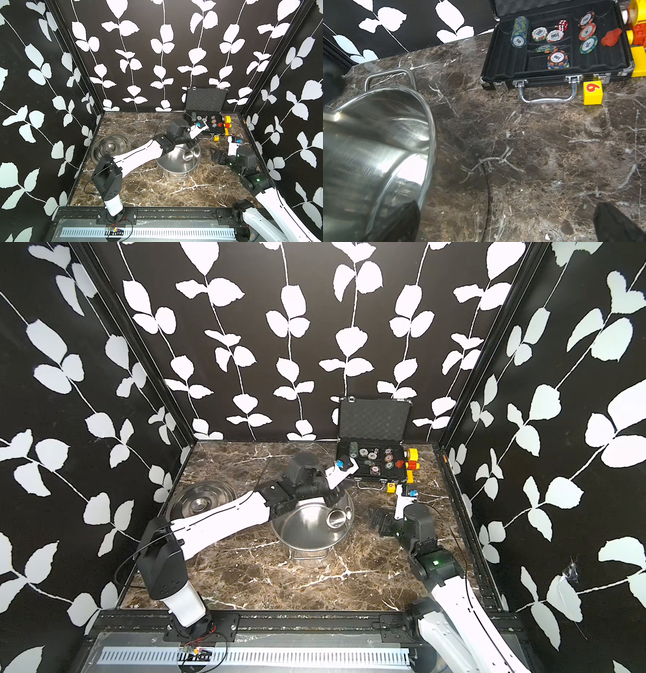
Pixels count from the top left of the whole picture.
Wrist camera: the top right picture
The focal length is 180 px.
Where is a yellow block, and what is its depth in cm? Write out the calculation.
Pixel: (592, 93)
Endpoints: (592, 81), (593, 104)
Size in pixels = √((593 − 592)² + (104 − 81)²) = 23 px
True size ≈ 3.6 cm
Depth = focal length × true size / size in pixels = 180 × 3.6 / 23 = 28.2 cm
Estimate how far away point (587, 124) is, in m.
0.305
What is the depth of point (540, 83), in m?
0.355
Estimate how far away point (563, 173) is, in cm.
28.0
